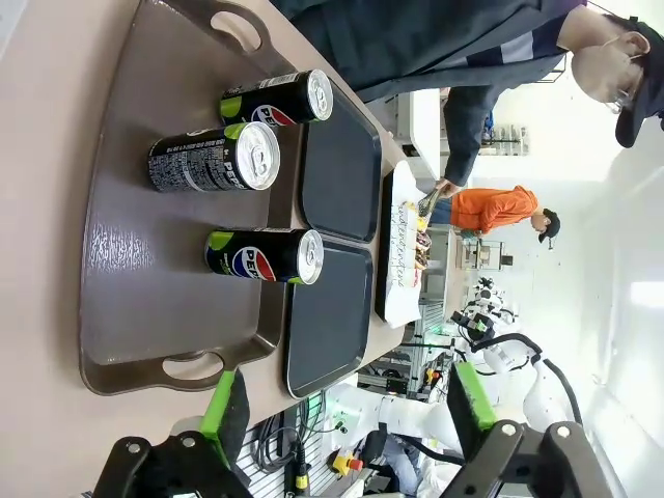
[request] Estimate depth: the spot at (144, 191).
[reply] 309 millimeters
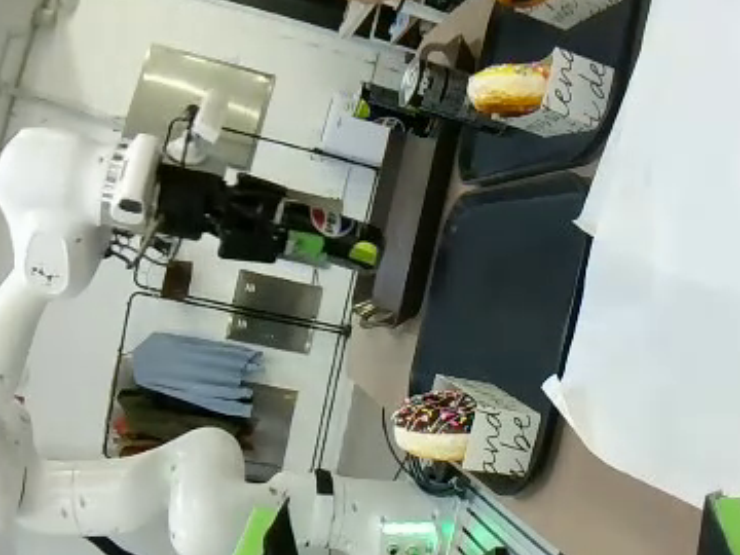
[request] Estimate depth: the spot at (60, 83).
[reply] 3662 millimeters
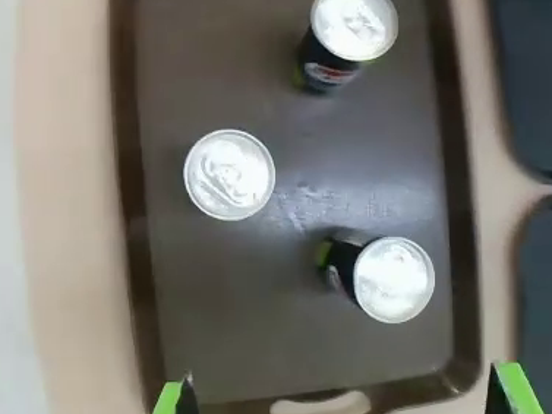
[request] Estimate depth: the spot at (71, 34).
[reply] 406 millimeters
